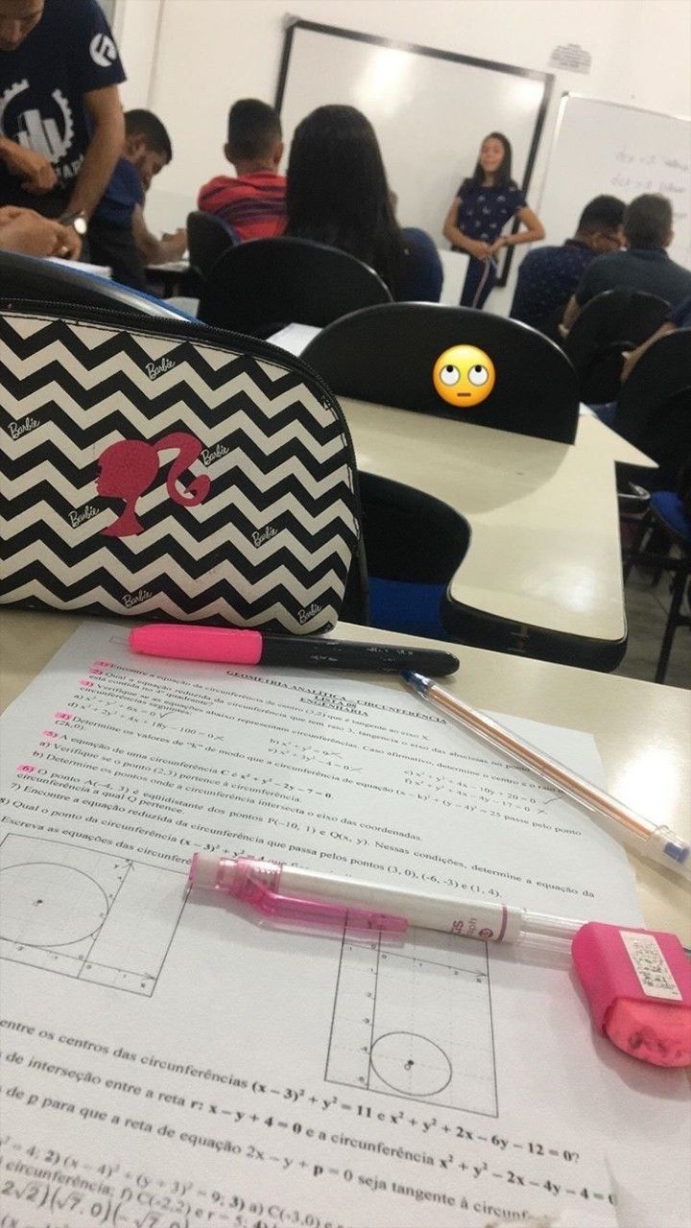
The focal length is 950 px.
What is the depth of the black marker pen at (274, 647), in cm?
54.6
